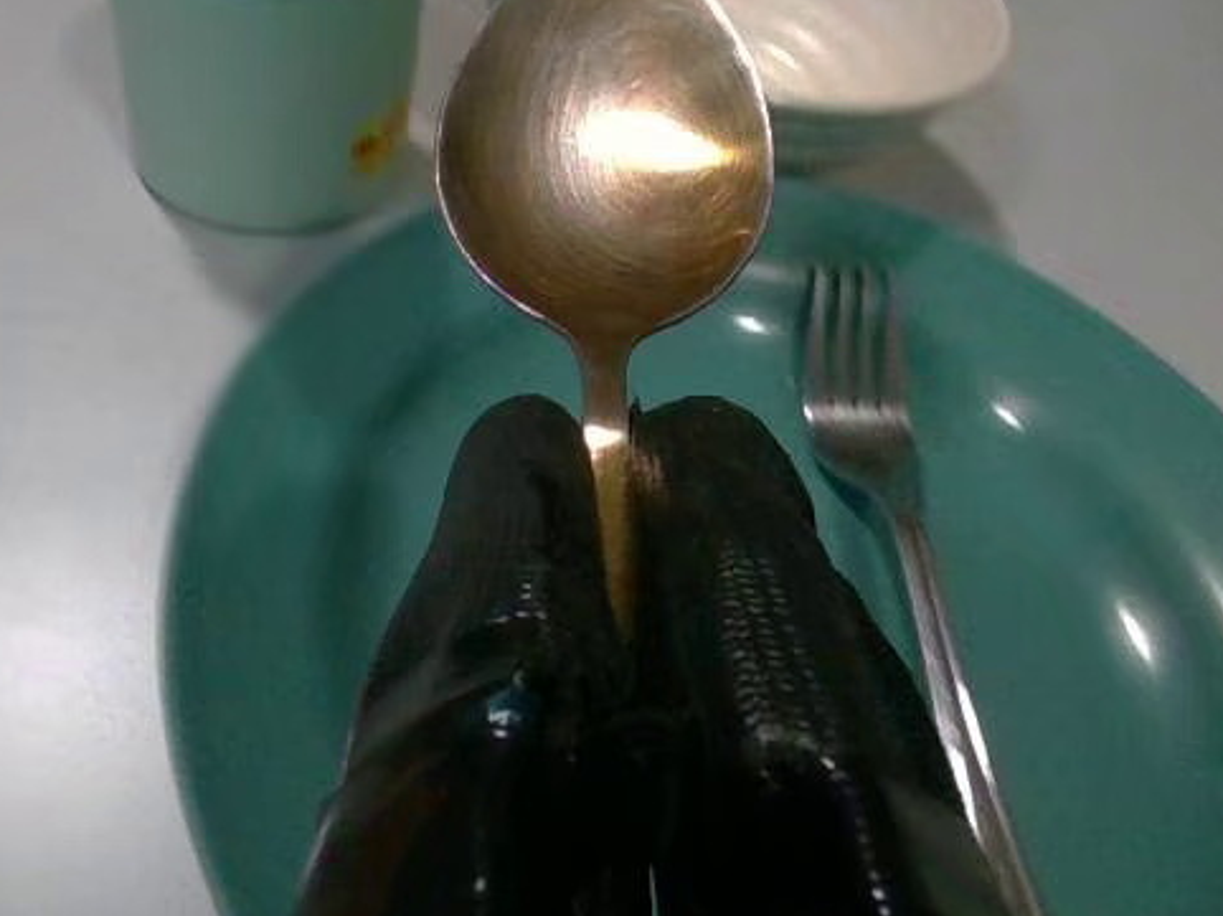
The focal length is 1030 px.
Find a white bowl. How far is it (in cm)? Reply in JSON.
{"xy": [866, 19], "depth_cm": 32.5}
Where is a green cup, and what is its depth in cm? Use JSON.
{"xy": [303, 90], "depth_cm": 22.9}
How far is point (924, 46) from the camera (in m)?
0.31
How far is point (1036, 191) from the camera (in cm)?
34.1
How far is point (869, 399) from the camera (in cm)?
23.4
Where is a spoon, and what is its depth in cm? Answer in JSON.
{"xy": [607, 140], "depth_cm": 12.6}
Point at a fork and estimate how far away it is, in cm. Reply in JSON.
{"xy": [853, 402], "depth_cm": 23.4}
